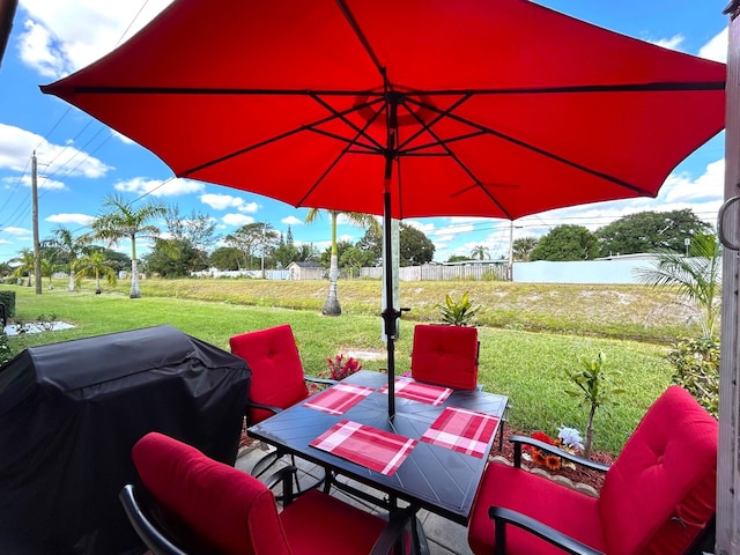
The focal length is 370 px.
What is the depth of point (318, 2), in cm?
110.4
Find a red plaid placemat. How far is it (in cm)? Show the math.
Location: (365, 445)
Edges: (317, 437), (407, 454)
Size in pixels = √((407 − 317)² + (454 − 437)²) = 92 px
Real size ≈ 36.0 cm
Depth = focal length × real size / size in pixels = 370 × 36.0 / 92 = 144.8 cm
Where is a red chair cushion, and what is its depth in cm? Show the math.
Location: (272, 368)
Edges: (263, 330), (281, 407)
Size in pixels = √((281 − 263)² + (407 − 330)²) = 79 px
Real size ≈ 47.1 cm
Depth = focal length × real size / size in pixels = 370 × 47.1 / 79 = 220.6 cm
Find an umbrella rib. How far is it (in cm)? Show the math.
Location: (540, 152)
Edges: (408, 98), (649, 193)
Size in pixels = √((649 − 408)² + (193 − 98)²) = 259 px
Real size ≈ 122.7 cm
Depth = focal length × real size / size in pixels = 370 × 122.7 / 259 = 175.3 cm
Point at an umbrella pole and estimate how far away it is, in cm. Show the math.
Location: (390, 308)
Edges: (387, 178), (392, 419)
Size in pixels = √((392 − 387)² + (419 − 178)²) = 241 px
Real size ≈ 108.1 cm
Depth = focal length × real size / size in pixels = 370 × 108.1 / 241 = 166.0 cm
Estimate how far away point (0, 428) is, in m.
1.314
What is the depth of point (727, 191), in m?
0.925
